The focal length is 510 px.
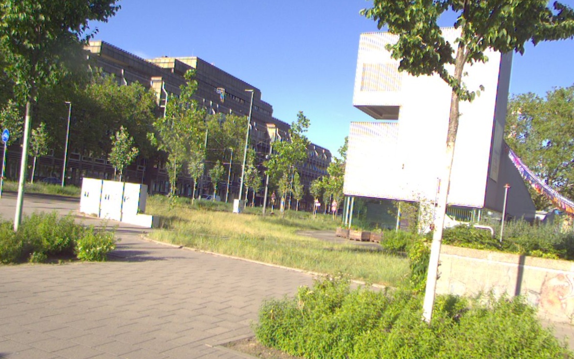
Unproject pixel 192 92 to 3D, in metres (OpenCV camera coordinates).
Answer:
(-4.80, -4.24, 26.63)

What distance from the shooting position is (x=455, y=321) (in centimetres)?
584

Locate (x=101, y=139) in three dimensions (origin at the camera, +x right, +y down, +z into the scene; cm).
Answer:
(-2504, -507, 7011)

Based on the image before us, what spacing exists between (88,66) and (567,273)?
28.6 ft

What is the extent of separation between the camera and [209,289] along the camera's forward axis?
7399 mm

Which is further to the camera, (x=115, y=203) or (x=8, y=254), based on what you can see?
(x=115, y=203)

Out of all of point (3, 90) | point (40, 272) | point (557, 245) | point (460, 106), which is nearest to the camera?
point (460, 106)

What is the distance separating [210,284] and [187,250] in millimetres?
4152

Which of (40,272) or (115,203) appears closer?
(40,272)

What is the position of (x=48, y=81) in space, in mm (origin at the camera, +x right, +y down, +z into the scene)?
(-4109, -1601, 9055)

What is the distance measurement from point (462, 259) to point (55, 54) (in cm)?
782

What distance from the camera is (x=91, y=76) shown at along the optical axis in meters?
9.54

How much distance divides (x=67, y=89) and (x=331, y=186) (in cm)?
3823

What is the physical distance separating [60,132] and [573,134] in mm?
66006

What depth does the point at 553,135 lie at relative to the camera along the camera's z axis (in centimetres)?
6482

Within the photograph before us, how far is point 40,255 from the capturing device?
794cm

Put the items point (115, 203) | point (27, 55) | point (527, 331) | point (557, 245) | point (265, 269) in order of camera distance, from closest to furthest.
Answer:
point (527, 331) < point (27, 55) < point (265, 269) < point (557, 245) < point (115, 203)

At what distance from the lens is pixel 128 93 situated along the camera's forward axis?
8018 cm

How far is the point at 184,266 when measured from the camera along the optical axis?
9103 millimetres

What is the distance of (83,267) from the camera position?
8.10m

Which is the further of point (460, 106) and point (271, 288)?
point (271, 288)

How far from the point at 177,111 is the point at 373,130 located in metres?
14.3

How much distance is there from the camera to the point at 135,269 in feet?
27.5
